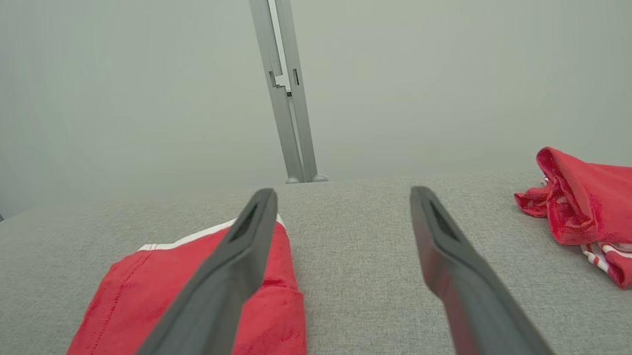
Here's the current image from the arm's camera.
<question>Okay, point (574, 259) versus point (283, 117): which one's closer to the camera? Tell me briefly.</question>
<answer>Point (574, 259), by the look of it.</answer>
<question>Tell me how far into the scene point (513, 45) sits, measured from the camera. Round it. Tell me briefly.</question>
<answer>Roughly 0.64 m from the viewpoint.</answer>
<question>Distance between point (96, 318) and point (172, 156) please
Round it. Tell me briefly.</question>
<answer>Somewhere around 0.68 m.</answer>
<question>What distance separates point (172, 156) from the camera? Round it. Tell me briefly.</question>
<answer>About 0.87 m from the camera.</answer>
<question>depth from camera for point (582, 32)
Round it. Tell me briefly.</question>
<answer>0.61 m, roughly.</answer>
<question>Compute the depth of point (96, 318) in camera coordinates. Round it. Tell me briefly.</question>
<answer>Roughly 0.25 m from the viewpoint.</answer>
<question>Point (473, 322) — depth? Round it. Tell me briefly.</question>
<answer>Approximately 0.06 m.</answer>
